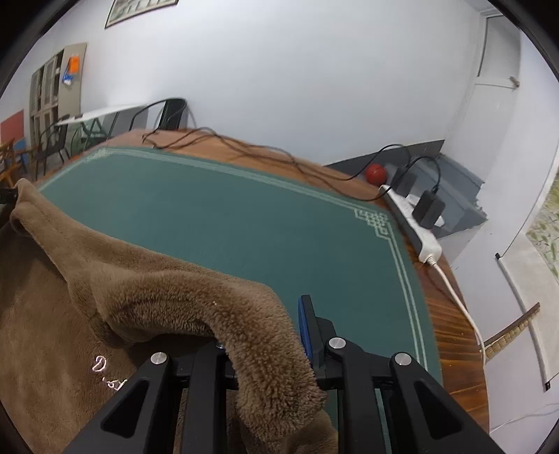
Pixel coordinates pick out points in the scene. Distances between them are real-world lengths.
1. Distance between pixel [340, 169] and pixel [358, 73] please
roughly 92.0 cm
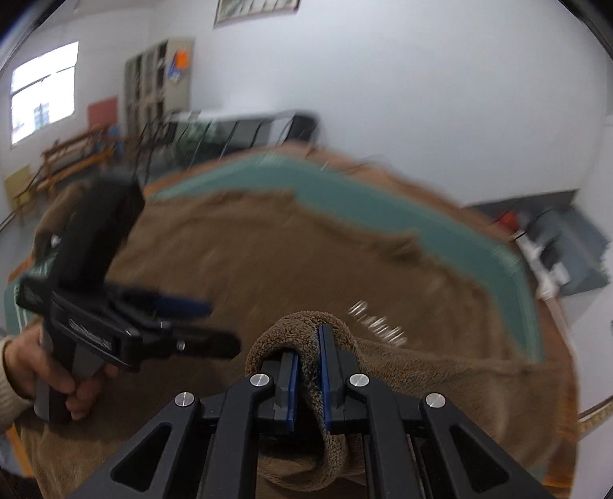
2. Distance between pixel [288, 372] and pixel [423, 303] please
roughly 24.4 cm
